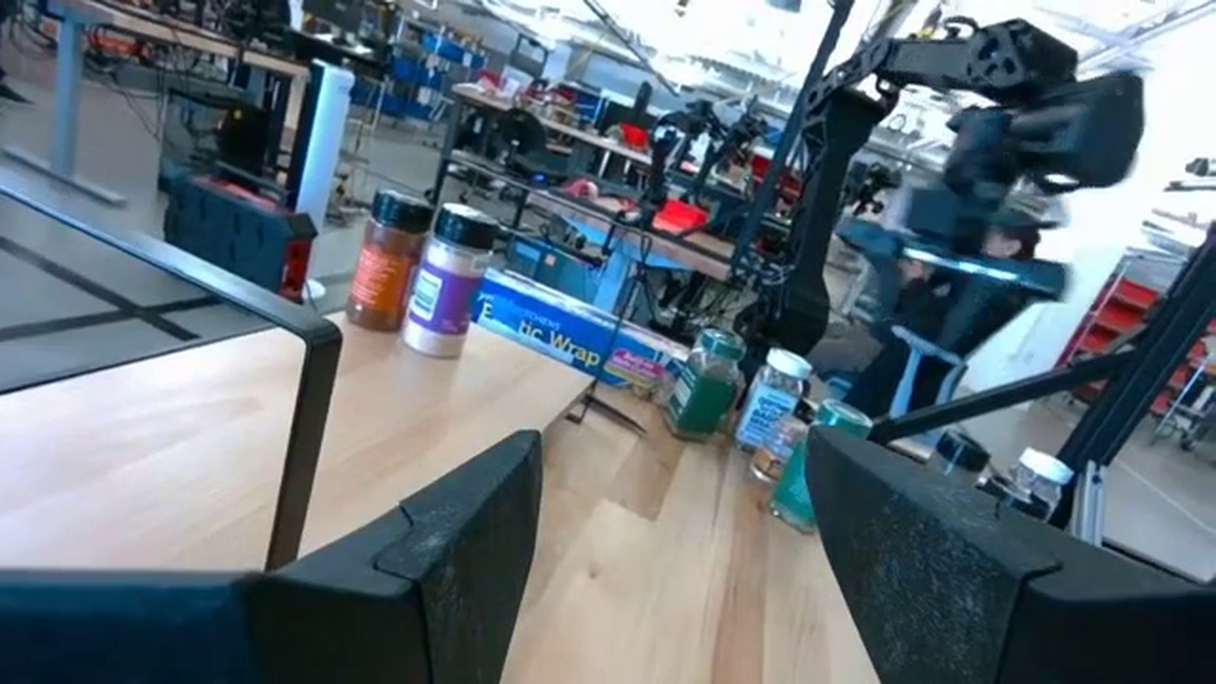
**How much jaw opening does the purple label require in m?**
0.043 meters

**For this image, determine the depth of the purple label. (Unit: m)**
0.452 meters

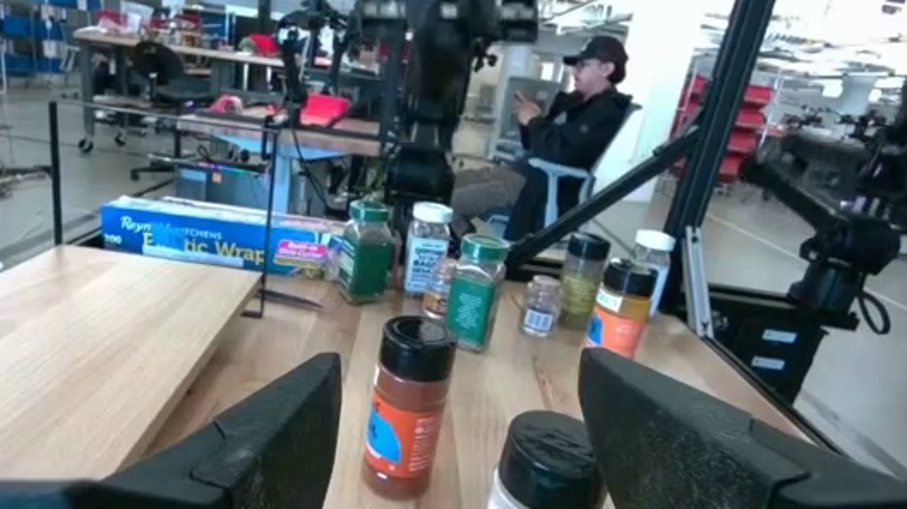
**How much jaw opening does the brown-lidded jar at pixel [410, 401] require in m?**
0.041 meters

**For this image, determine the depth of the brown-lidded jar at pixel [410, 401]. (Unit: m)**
0.316 meters

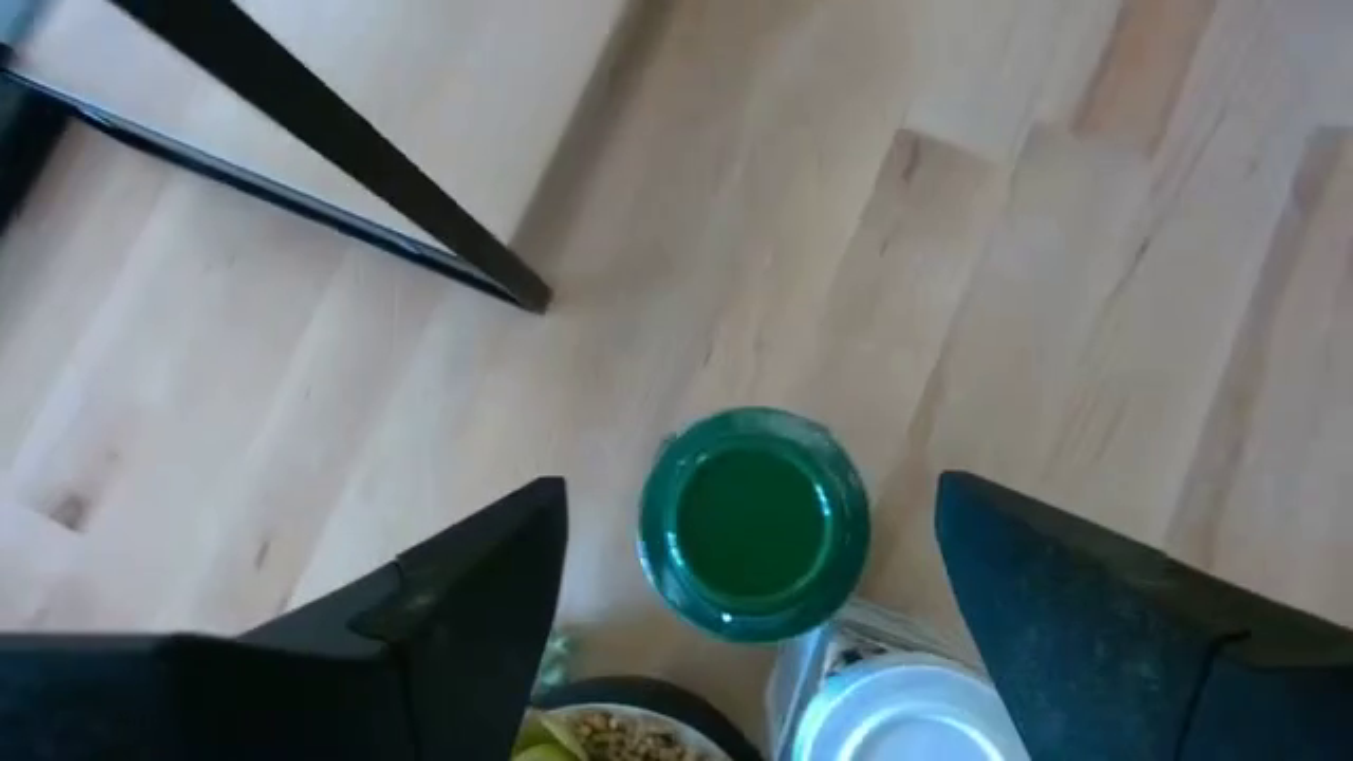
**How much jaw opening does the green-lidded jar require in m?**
0.044 meters

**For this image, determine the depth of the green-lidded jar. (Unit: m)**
0.129 meters

